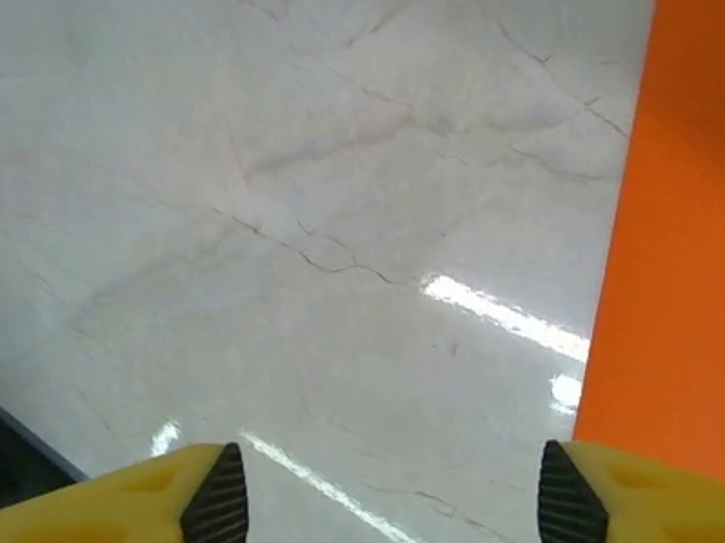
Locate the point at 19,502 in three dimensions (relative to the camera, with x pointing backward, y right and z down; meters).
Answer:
(-0.370, -0.172, 0.115)

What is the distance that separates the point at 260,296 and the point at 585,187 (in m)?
0.117

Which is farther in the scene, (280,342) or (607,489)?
(280,342)

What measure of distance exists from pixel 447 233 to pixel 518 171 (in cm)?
2.7

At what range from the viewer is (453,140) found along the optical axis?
183 millimetres

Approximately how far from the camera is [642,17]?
0.149m

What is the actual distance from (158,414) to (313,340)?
0.312 feet

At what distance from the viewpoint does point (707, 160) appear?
149mm

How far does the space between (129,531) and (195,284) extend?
19.1 centimetres

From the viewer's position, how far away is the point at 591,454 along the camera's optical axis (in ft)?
0.279

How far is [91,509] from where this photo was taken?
0.247 feet

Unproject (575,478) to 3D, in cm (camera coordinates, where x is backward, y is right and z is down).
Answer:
(-8.1, 2.4, 2.3)

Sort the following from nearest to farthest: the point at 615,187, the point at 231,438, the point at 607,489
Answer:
the point at 607,489 < the point at 615,187 < the point at 231,438

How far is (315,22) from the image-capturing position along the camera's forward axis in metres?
0.199

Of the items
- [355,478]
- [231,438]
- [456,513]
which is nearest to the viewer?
[456,513]

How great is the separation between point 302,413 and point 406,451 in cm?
4.0

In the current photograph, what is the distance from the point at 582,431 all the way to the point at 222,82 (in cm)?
14.9

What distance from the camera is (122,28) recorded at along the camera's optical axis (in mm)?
246

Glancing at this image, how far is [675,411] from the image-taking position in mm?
169

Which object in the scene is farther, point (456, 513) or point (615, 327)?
point (456, 513)

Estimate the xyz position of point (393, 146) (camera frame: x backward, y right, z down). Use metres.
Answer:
(-0.194, 0.009, -0.035)

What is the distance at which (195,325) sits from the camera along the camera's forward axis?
264 millimetres

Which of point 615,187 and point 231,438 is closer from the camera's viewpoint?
point 615,187
